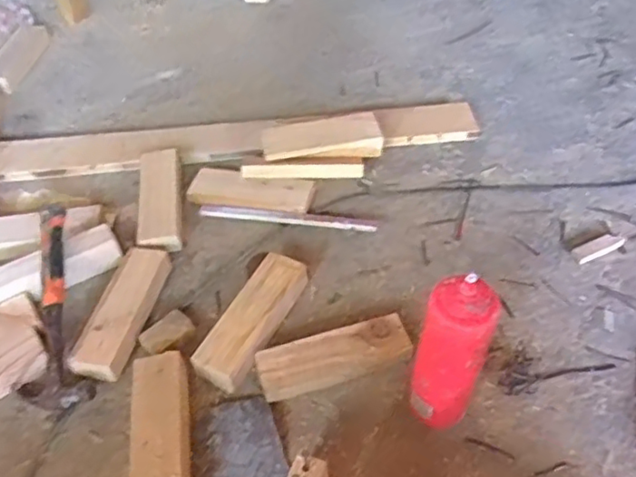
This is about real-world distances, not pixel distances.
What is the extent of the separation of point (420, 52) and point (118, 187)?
0.685 meters

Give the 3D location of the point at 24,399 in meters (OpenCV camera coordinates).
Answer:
(-0.372, 0.204, 0.788)

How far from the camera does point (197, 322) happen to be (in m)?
0.852

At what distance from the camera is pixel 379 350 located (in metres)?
0.787

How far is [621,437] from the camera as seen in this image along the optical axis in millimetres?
726

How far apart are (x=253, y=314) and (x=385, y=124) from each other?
1.455 ft

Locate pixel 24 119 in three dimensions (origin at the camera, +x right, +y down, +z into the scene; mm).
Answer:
(-555, -225, 1180)

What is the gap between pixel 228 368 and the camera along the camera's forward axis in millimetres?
762

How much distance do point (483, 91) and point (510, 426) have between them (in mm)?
669

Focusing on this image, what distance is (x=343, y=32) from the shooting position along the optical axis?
1.334m

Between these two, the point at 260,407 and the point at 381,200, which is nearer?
the point at 260,407

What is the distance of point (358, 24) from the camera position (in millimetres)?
1364

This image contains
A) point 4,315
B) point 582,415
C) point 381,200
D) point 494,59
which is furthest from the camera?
point 494,59

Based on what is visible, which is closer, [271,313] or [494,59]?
[271,313]

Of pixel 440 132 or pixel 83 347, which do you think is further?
pixel 440 132

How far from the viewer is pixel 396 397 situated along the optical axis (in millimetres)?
765

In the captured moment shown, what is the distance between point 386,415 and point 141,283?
372mm

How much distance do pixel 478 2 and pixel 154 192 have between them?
0.899 m

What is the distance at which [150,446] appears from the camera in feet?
2.271

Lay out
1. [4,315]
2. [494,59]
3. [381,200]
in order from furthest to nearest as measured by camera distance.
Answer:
[494,59] > [381,200] > [4,315]

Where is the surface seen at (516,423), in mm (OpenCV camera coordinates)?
(237, 221, 738)

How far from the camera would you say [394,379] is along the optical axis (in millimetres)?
774

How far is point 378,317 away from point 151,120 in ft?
2.130
